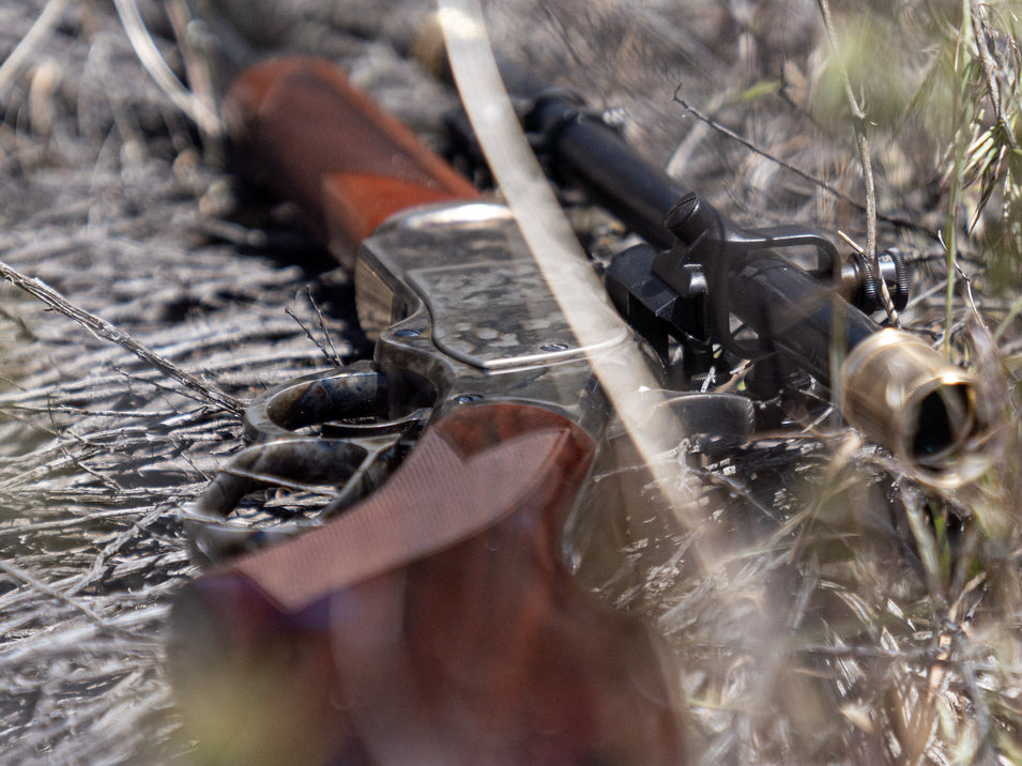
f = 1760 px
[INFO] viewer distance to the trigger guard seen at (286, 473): 45.1 cm
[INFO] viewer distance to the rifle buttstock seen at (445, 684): 38.8 cm
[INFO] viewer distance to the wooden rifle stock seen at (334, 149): 64.2 cm
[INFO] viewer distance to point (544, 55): 74.3 cm
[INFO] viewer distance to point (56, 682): 42.5 cm
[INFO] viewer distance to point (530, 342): 47.6 cm
